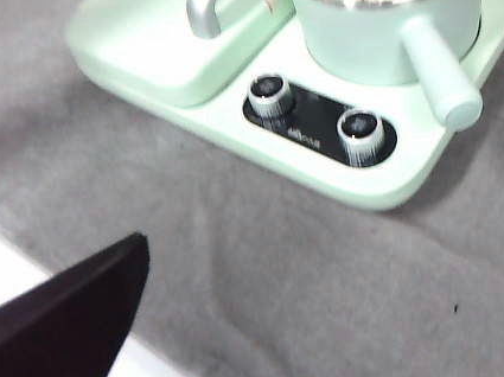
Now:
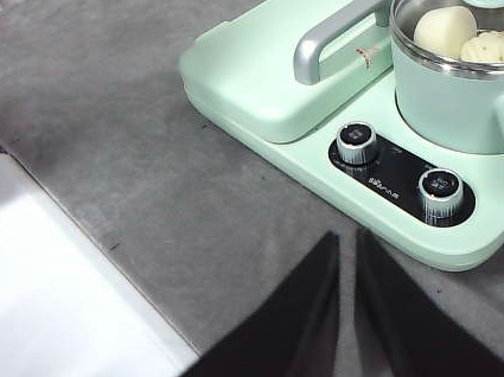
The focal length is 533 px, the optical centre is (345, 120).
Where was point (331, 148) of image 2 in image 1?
[245, 104]
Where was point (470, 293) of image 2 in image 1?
[403, 227]
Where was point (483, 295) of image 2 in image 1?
[416, 227]
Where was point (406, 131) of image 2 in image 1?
[319, 73]
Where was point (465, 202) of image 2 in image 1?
[386, 138]
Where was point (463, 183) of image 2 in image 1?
[381, 119]
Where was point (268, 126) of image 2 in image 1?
[173, 91]
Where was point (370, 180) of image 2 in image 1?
[289, 132]
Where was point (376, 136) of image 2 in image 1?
[289, 85]
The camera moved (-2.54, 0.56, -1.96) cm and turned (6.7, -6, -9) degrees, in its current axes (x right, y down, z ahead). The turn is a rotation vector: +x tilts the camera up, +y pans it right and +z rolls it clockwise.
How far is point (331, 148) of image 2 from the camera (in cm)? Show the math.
Match in image 1: (245, 104)
Lens distortion: small
With the camera's turn undone = (245, 104) rotated by (-6.7, 6, 9) degrees = (300, 155)
Parallax in x = 300 - 331 = -31 px
Pixels from centre = 300 - 345 = -45 px
Depth = (focal length · move right - pixels from centre · move ahead) / parallax = (533 · (-2.54) - (-45) · (-1.96)) / (-31) = (-1353.82 - 88.2) / (-31) = -1442.02 / (-31) = 46.5 cm
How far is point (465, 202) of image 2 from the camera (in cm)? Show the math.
Match in image 1: (386, 138)
Lens distortion: small
With the camera's turn undone = (386, 138) rotated by (-6.7, 6, 9) degrees = (435, 212)
Parallax in x = 435 - 465 = -30 px
Pixels from centre = 435 - 345 = 90 px
Depth = (focal length · move right - pixels from centre · move ahead) / parallax = (533 · (-2.54) - 90 · (-1.96)) / (-30) = (-1353.82 - (-176.4)) / (-30) = -1177.42 / (-30) = 39.2 cm
